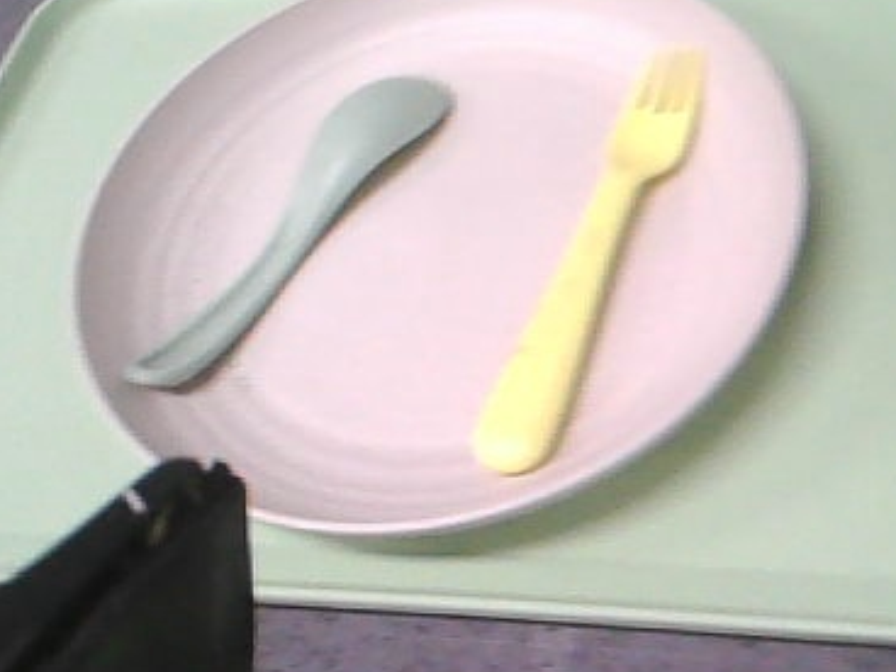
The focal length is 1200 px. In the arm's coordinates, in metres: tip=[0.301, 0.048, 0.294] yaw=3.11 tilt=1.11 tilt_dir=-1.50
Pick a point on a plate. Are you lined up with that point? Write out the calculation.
Plate: pixel (342, 407)
Where the gripper would land if lowered vertically: below the picture
Error right in the picture: about -0.109 m
Error up in the picture: about 0.140 m
Picture right, in the arm's axes = (cos(yaw), sin(yaw)) = (cos(3.11), sin(3.11)) = (-1.000, 0.032)
Picture up, in the arm's axes = (-sin(yaw), cos(yaw)) = (-0.032, -1.000)
Move = error right * picture right + error up * picture up = -0.109 * (-1.000, 0.032) + 0.140 * (-0.032, -1.000) = (0.105, -0.143) m
Target = tip + move = (0.301, 0.048) + (0.105, -0.143) = (0.406, -0.095) m
Distance to move = sqrt(0.105^2 + (-0.143)^2) = 0.177 m
Lined up (within 0.02 m)? 0.177 >= 0.02, so no
